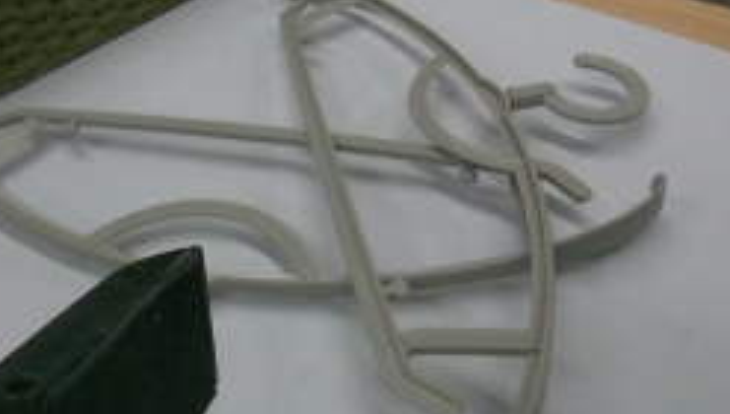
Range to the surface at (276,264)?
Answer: Approximately 12.1 in.
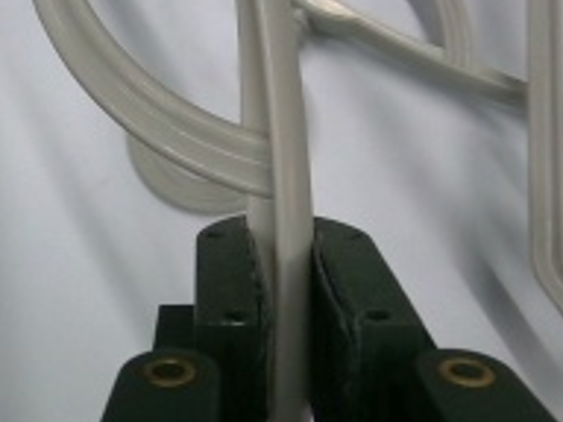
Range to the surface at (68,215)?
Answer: Approximately 8.8 in.
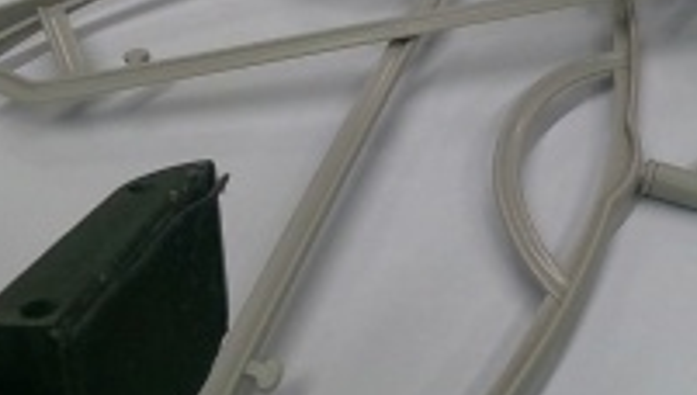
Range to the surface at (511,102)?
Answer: Approximately 11.7 in.
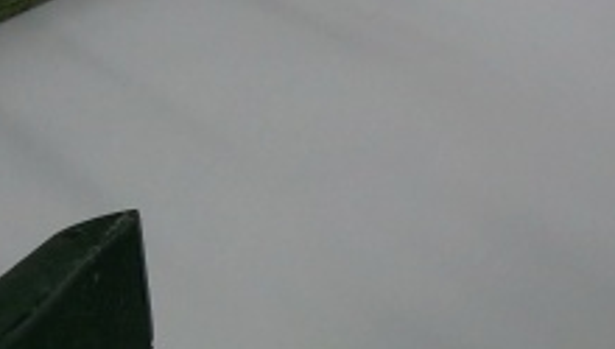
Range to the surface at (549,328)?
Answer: Approximately 9.2 in.
